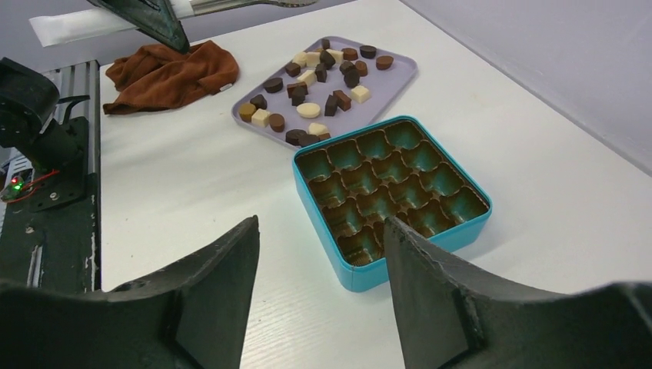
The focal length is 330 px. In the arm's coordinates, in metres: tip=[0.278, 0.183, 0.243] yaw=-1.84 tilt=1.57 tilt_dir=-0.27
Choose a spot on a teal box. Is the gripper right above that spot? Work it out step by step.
Teal box: pixel (379, 173)
Where the gripper would land: (331, 351)
Error right in the picture ≈ 0.066 m
Error up in the picture ≈ 0.207 m
Picture right, in the arm's axes = (cos(yaw), sin(yaw)) = (cos(-1.84), sin(-1.84)) = (-0.266, -0.964)
Picture up, in the arm's axes = (-sin(yaw), cos(yaw)) = (0.964, -0.266)
Move = error right · picture right + error up · picture up = 0.066 · (-0.266, -0.964) + 0.207 · (0.964, -0.266) = (0.182, -0.119) m
Goal = tip + move = (0.278, 0.183) + (0.182, -0.119) = (0.460, 0.064) m
Distance to move = √(0.182² + (-0.119)²) = 0.217 m
Lined up (within 0.02 m)? 0.217 ≥ 0.02, so no
